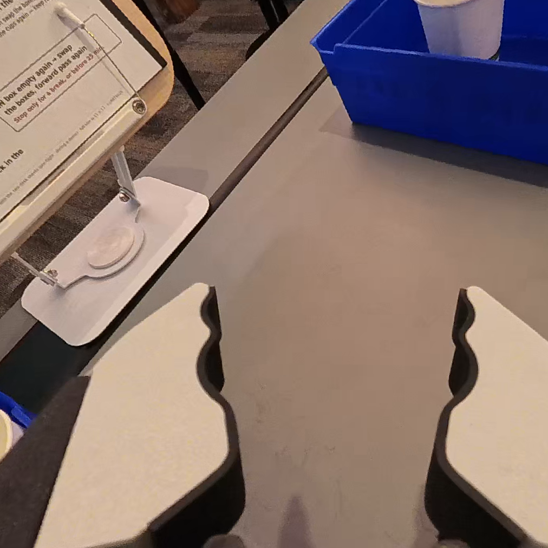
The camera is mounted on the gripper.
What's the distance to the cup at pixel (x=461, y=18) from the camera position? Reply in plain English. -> 402 millimeters.
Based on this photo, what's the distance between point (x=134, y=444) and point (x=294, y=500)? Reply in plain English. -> I get 267 millimeters.
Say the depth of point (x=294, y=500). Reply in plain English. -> Its depth is about 303 millimeters.
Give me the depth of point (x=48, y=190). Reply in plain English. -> 405 millimeters from the camera.
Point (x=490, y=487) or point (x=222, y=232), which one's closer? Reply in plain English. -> Point (x=490, y=487) is nearer.
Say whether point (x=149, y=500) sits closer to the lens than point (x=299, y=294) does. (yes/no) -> Yes
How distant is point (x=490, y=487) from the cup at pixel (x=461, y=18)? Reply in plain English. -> Best guess: 456 millimeters.
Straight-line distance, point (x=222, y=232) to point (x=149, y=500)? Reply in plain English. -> Just about 457 millimeters.
